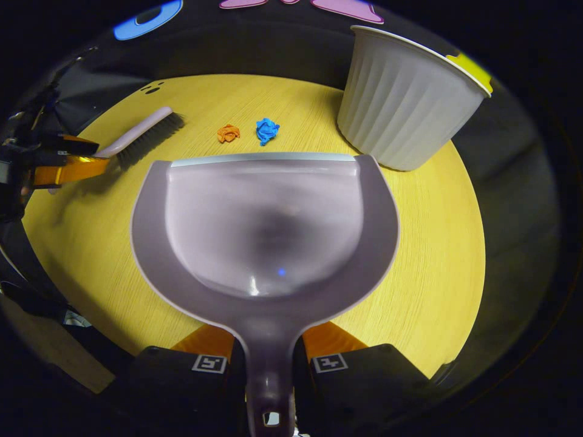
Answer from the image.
Of the orange wad at (228, 133) and the pale pink dustpan at (266, 224), the camera is farther from the orange wad.
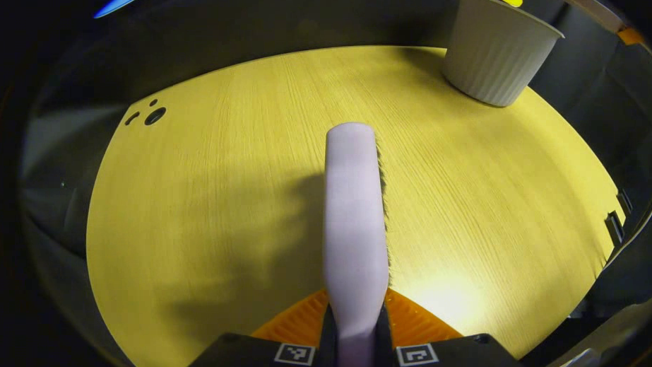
Of the broom at (356, 211) and the yellow desktop at (220, 196), the camera is farther from the yellow desktop.
